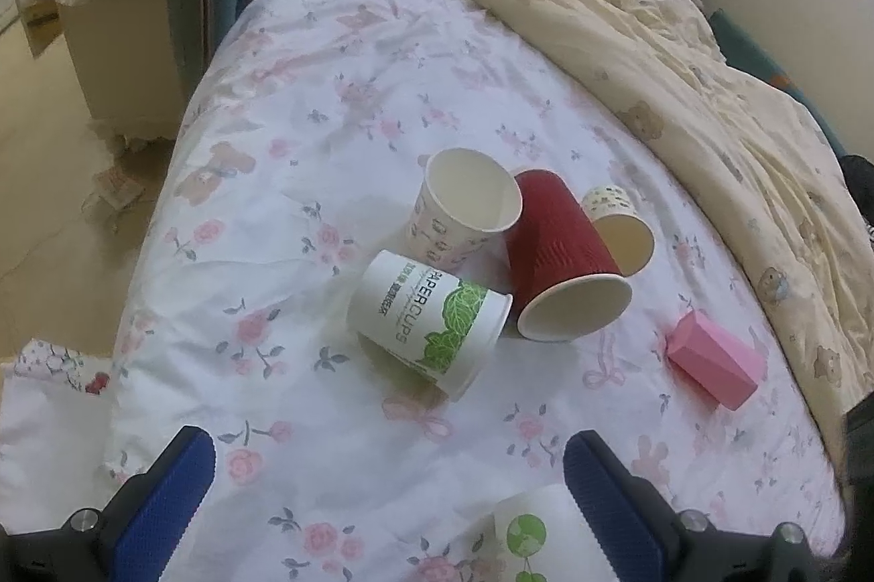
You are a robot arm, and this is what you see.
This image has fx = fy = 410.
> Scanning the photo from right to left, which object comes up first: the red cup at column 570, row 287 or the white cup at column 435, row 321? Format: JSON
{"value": "the red cup"}
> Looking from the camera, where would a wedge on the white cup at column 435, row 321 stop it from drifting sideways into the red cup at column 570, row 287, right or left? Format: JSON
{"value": "right"}
